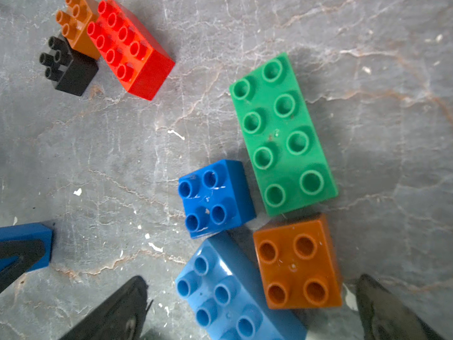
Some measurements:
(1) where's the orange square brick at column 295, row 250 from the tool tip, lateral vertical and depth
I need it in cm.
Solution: Right: 1.7 centimeters, then up: 1.9 centimeters, then forward: 0.0 centimeters.
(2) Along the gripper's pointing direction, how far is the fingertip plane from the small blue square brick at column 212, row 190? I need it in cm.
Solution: 3.1 centimeters.
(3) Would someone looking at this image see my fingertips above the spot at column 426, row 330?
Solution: Yes.
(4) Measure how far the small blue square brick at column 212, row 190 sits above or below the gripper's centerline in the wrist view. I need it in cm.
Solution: Up: 2.7 centimeters.
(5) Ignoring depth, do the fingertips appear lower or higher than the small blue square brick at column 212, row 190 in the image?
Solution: Lower.
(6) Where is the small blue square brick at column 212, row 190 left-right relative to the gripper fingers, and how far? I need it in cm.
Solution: Left: 2.1 centimeters.
